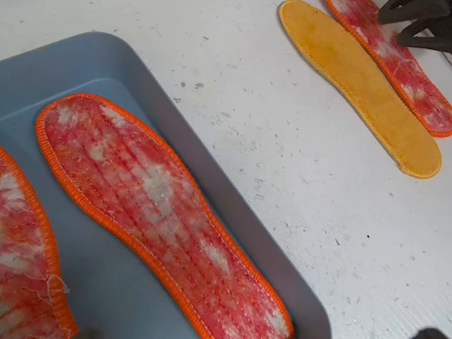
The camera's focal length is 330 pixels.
Carrying the red-speckled insole @ (118, 168) to the yellow insole @ (330, 48) means a horizontal move to the right in the frame.
Pushing the red-speckled insole @ (118, 168) to the yellow insole @ (330, 48) moves it, in depth from the camera, farther
In image terms, the vertical direction the red-speckled insole @ (118, 168) must move to reach the yellow insole @ (330, 48) is up.
